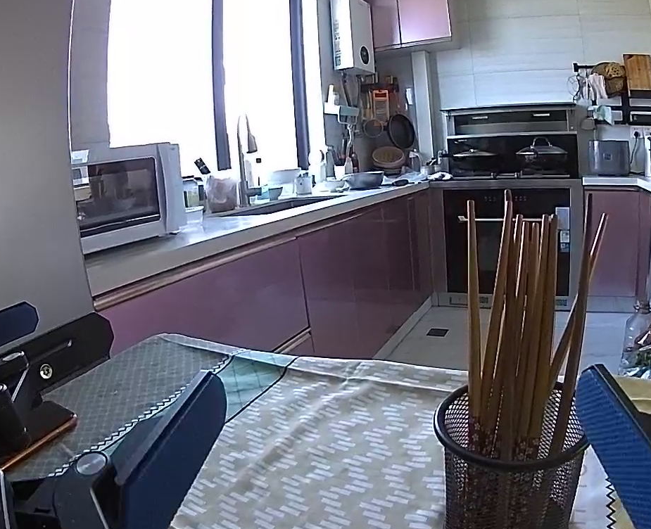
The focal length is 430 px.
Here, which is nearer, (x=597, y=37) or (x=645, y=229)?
(x=645, y=229)

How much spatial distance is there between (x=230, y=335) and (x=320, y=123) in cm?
178.7

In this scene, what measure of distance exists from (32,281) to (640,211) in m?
2.541

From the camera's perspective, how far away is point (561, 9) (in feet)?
7.332

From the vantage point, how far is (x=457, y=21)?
2628 millimetres

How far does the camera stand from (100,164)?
95.2 centimetres

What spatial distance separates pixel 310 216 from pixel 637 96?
234.7cm

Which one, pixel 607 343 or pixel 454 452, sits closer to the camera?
pixel 454 452

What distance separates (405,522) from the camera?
255 millimetres

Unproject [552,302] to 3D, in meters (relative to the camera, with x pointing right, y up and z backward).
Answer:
(0.137, -0.024, -0.237)

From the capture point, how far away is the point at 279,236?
50.54 inches

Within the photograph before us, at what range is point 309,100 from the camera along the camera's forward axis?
8.367 ft

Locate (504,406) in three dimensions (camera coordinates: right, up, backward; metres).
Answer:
(0.103, -0.085, -0.230)

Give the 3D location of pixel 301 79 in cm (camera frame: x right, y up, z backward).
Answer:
(-17.8, 114.5, -252.0)

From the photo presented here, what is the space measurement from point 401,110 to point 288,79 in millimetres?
915

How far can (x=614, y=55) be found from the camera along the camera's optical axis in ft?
7.027

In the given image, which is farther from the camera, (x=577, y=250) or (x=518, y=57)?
(x=518, y=57)

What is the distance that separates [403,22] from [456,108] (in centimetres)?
71.2

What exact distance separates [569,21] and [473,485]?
3101 millimetres

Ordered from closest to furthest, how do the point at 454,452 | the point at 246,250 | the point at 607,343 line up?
1. the point at 454,452
2. the point at 246,250
3. the point at 607,343

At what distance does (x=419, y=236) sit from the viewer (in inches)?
98.28

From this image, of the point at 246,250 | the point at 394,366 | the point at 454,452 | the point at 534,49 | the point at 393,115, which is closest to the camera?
the point at 454,452

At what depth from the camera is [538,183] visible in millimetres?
2153
